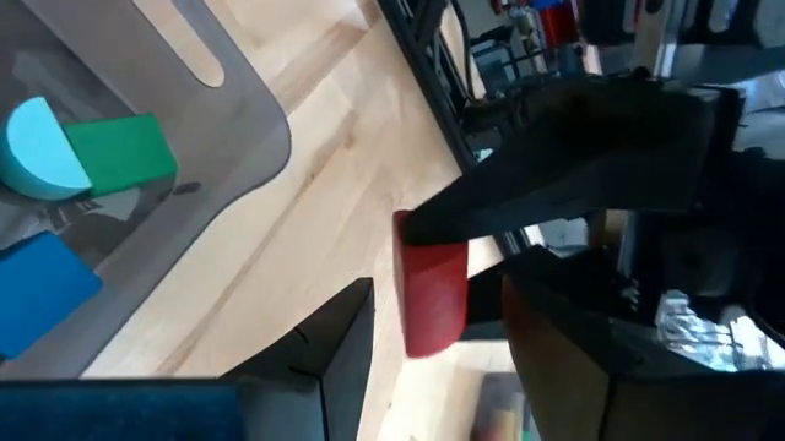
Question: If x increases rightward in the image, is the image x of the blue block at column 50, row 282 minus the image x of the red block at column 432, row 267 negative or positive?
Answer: negative

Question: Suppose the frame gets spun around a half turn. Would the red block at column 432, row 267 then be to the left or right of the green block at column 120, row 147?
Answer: left

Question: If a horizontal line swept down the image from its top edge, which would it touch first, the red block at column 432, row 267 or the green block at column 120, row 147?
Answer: the green block

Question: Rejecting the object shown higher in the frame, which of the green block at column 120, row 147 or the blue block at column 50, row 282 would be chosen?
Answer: the blue block

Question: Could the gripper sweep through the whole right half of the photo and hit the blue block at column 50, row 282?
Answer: no

